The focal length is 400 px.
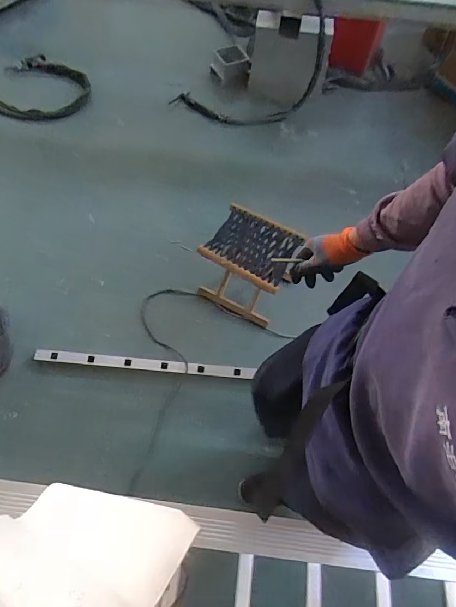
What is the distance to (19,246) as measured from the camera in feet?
5.43

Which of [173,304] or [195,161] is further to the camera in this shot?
[195,161]

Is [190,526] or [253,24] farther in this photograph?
[253,24]

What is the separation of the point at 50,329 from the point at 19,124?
1.15 meters

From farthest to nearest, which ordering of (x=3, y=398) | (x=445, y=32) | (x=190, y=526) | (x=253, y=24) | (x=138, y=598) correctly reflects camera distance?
(x=253, y=24)
(x=445, y=32)
(x=3, y=398)
(x=190, y=526)
(x=138, y=598)

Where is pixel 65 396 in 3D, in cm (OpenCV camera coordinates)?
(-54.8, 31.6, 134.6)

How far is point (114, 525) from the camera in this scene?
47.5 centimetres

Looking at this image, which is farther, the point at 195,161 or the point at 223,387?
the point at 195,161

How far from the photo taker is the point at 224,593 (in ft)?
3.42

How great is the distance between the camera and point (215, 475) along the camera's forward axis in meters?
1.27

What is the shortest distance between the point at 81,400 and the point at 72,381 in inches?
2.80

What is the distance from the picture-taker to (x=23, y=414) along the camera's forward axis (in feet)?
4.29

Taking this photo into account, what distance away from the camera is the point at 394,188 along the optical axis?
2.52 meters

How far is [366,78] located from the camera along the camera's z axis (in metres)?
2.15

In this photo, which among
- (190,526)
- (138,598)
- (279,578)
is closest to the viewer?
(138,598)

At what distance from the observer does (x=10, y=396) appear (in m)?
1.32

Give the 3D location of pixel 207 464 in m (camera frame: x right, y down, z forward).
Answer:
(-0.068, 0.524, 1.293)

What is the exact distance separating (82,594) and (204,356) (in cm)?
109.4

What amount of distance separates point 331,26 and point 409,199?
175.2cm

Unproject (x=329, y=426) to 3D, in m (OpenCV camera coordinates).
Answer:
(0.122, 0.148, 0.478)

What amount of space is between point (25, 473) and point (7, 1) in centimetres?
231.7

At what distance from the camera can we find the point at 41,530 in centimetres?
44.1

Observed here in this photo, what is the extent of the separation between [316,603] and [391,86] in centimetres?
228.8
